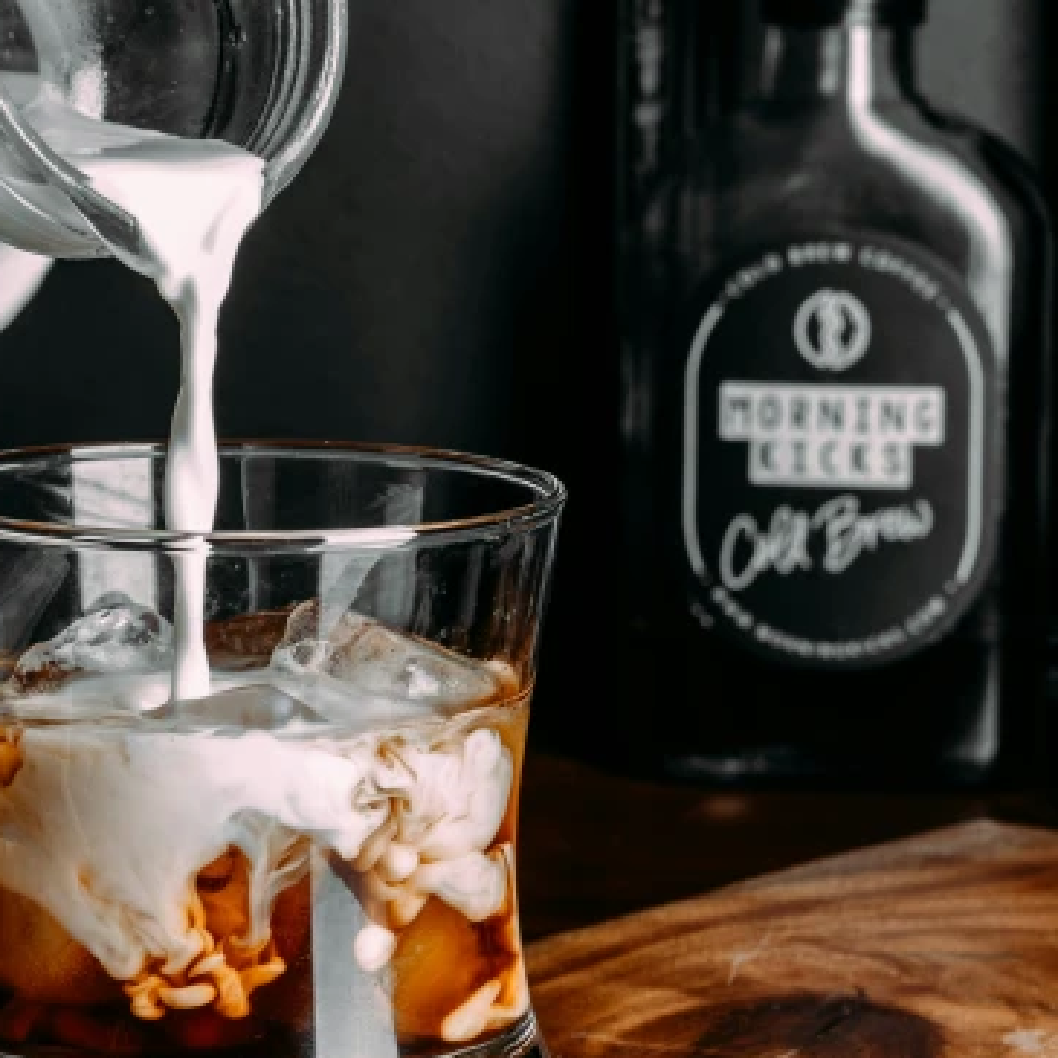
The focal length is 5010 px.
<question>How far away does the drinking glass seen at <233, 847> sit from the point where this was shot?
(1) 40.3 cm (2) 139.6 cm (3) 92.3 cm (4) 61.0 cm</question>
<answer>4</answer>
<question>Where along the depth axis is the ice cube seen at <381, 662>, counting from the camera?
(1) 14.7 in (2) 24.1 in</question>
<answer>2</answer>
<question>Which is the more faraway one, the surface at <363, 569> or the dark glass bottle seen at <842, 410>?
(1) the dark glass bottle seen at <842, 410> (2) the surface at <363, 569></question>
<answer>1</answer>
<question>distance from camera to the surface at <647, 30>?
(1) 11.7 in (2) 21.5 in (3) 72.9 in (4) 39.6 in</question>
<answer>4</answer>
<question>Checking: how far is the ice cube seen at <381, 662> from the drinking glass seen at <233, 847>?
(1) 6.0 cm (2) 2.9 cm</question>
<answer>2</answer>
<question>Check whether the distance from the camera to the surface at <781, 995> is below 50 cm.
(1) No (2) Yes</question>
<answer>1</answer>
